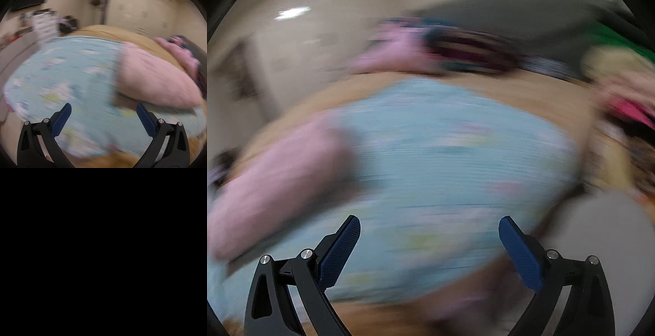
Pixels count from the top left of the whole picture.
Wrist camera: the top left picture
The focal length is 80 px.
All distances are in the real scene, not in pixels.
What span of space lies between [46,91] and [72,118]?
0.386 ft

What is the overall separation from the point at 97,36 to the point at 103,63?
0.439 m

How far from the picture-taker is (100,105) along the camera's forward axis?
19.5 centimetres

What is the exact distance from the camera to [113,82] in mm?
262

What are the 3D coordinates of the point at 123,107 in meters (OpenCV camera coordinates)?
(0.054, 0.068, 0.201)

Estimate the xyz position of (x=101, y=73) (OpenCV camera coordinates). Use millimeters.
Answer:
(-5, -32, 281)

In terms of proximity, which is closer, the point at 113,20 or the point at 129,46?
the point at 129,46

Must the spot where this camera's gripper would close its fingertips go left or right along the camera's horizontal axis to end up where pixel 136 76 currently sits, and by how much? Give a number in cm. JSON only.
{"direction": "right", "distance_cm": 7.2}

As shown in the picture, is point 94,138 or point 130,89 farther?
point 130,89

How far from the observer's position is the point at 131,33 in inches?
47.62

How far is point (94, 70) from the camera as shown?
11.26 inches

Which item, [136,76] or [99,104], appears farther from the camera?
[99,104]

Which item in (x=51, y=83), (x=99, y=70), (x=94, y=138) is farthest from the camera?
(x=99, y=70)

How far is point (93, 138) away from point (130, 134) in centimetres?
8.8

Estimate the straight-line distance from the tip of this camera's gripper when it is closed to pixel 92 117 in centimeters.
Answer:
6.6

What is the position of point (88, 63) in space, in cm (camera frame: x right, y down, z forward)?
(-5.9, -7.5, 31.4)

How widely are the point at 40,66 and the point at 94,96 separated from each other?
0.276m

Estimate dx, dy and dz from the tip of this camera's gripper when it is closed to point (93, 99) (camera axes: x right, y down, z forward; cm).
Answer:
(-2.6, 1.0, 6.9)

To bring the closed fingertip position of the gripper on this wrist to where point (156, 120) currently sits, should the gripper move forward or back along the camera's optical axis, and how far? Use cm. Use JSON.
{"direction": "back", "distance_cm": 6.7}

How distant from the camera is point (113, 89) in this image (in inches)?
9.45

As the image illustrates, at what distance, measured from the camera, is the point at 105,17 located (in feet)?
6.296

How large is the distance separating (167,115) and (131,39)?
873 mm

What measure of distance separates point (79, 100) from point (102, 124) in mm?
81

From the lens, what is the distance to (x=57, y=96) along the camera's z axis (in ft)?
0.619

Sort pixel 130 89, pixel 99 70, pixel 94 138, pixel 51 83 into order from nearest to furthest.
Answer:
pixel 94 138, pixel 130 89, pixel 51 83, pixel 99 70

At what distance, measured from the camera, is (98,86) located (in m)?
0.235

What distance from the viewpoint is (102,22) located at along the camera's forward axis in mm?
2146
